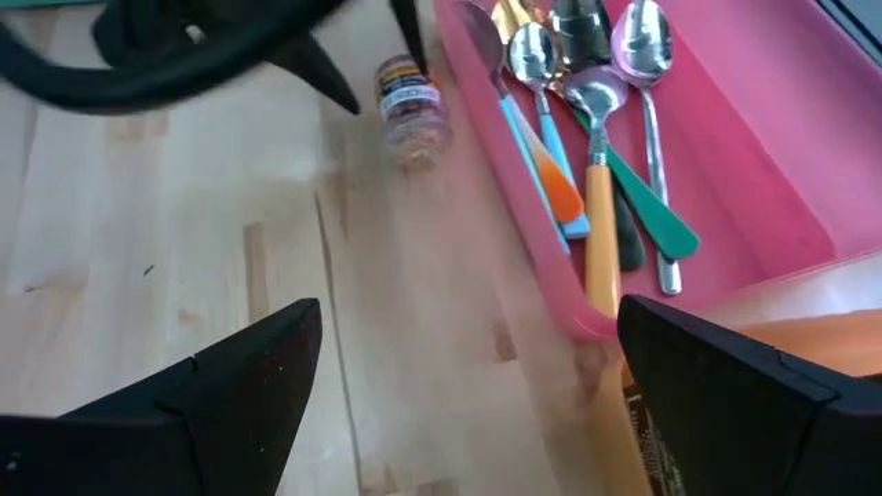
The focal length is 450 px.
<question>Swiping on a touchscreen showing this image from the jar straight over to the cutlery, would the swipe go right or left?
a) left
b) right</question>
<answer>b) right</answer>
<question>Which way should I push the cutlery to get it farther from the jar: left or right, from the camera's view?
a) right
b) left</question>
<answer>a) right</answer>
